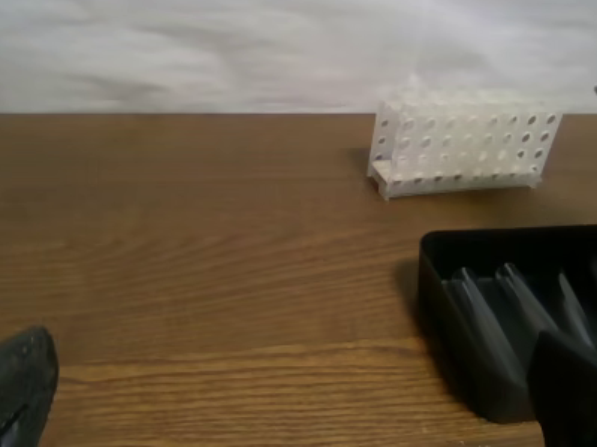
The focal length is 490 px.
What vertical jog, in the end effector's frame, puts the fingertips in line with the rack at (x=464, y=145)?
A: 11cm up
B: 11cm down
B
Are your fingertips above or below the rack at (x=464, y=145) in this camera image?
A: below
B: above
A
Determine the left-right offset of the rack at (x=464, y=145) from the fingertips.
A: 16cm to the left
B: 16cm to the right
B
